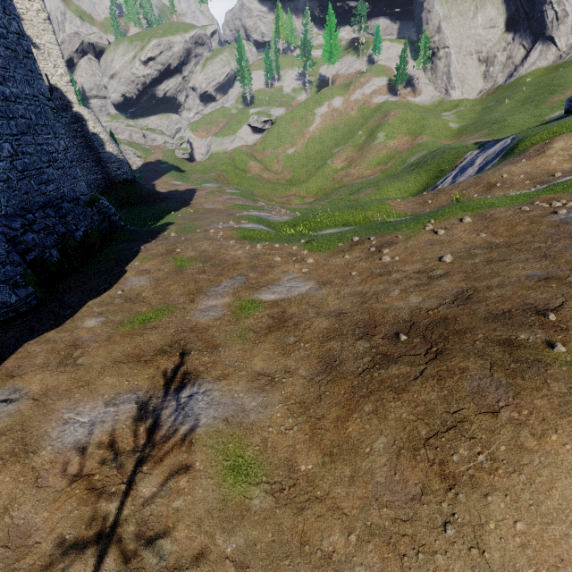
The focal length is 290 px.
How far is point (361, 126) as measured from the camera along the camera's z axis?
6419cm

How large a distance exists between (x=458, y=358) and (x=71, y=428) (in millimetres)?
7474

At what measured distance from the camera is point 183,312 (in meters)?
9.33

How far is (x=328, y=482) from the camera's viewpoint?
4.56 metres

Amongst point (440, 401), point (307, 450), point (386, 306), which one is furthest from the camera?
point (386, 306)

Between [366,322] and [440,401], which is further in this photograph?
[366,322]

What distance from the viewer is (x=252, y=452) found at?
518cm

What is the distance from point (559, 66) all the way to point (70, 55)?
4463 inches

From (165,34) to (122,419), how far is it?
103m

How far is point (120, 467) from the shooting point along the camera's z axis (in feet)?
16.9

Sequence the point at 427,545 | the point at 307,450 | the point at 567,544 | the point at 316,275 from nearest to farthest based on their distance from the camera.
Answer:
1. the point at 567,544
2. the point at 427,545
3. the point at 307,450
4. the point at 316,275

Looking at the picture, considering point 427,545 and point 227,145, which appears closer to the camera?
point 427,545

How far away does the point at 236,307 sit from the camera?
9.35 metres

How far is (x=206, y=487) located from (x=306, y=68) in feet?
324

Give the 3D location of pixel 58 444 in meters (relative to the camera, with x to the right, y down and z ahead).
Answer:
(-4.35, 3.03, 5.47)

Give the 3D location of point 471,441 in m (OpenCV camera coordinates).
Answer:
(2.58, 2.17, 3.99)

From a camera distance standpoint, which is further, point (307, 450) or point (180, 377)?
point (180, 377)

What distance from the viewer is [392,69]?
238 feet

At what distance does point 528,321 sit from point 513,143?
90.4 feet

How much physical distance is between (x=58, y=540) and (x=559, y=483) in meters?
6.92

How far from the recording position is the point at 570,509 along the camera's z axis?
10.6 feet

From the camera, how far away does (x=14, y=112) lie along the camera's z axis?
40.8ft

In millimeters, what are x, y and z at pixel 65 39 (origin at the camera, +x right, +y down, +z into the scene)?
(-57918, -64732, 75188)
